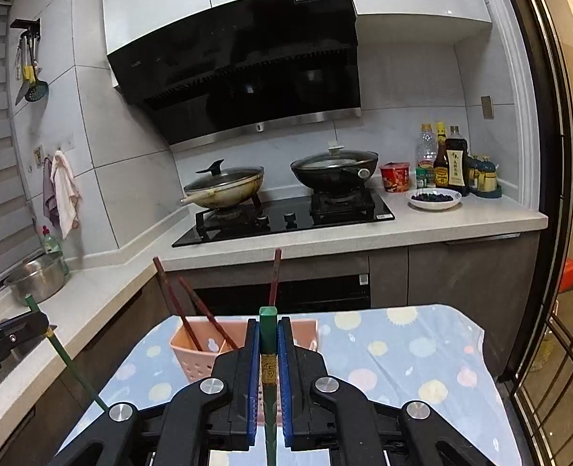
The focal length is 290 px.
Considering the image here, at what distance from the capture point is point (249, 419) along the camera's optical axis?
0.062m

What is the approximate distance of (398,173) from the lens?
1119 millimetres

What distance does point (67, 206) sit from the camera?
82.3cm

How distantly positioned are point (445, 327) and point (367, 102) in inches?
40.93

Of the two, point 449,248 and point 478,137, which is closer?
point 449,248

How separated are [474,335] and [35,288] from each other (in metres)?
1.240

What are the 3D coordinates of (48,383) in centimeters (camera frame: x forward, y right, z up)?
(40.3, -49.9, -30.7)

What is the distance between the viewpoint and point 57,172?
788 mm

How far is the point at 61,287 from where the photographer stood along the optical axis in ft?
2.663

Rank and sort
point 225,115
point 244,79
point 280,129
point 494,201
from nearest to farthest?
point 494,201, point 244,79, point 225,115, point 280,129

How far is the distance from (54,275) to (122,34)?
938mm

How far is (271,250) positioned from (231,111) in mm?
686

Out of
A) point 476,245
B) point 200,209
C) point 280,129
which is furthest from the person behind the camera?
point 200,209

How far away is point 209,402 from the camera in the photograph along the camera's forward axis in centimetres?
6.4

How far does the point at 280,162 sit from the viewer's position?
1327 millimetres

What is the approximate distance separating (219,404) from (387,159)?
1.339m

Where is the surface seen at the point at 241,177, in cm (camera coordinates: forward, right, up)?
(104.4, -15.9, 20.3)

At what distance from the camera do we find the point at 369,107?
1.191 metres

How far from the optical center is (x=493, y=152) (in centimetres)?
95.5

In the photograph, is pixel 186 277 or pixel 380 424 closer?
pixel 380 424

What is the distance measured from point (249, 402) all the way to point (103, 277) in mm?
975

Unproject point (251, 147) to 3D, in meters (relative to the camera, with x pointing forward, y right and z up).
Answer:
(1.317, -0.158, 0.398)

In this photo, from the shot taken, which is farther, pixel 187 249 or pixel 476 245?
pixel 187 249
